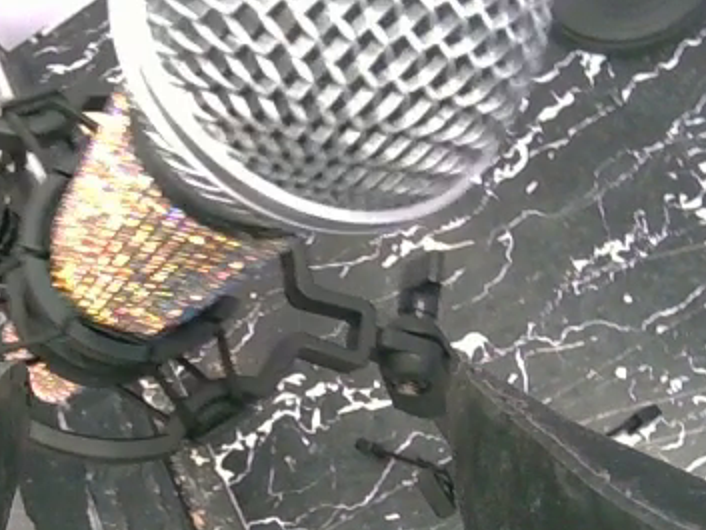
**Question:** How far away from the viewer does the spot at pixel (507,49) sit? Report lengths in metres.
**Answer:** 0.091 m

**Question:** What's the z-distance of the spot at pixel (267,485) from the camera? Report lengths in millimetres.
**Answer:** 531 mm

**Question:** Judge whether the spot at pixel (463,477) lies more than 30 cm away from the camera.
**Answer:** no

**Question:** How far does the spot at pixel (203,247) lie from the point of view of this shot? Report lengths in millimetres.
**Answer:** 123 mm

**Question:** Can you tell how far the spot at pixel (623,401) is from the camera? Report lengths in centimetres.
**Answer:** 49.7 cm

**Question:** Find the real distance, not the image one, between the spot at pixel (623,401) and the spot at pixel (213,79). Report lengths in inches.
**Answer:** 18.0 in

